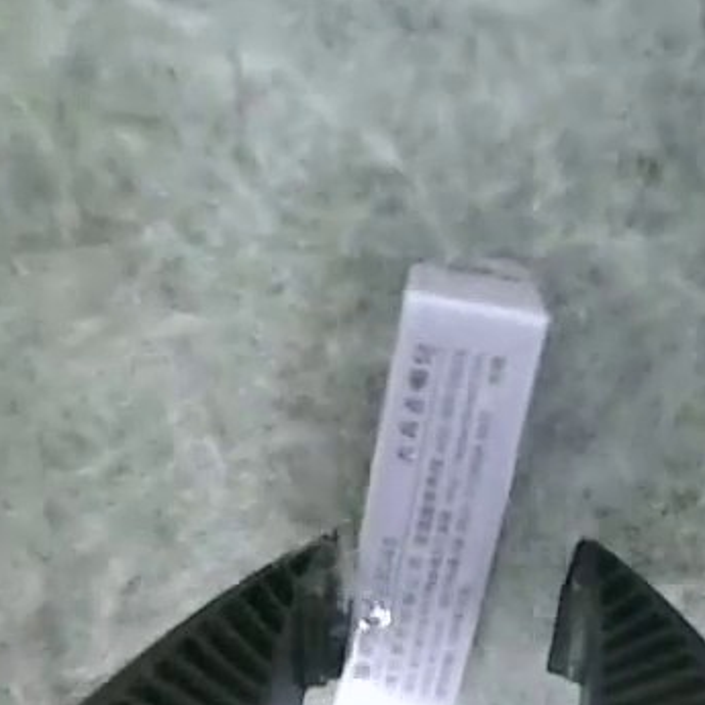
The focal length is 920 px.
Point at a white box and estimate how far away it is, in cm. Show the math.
Location: (454, 462)
Opposite edges: (369, 493), (502, 519)
Span in the image = √((502 - 369)² + (519 - 493)²) = 136 px
Physical span ≈ 1.7 cm
Distance from the camera = focal length · physical span / span in the image = 920 · 1.7 / 136 = 11.5 cm
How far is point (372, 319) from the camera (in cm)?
11.7
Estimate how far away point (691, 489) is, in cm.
12.1
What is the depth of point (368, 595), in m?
0.118
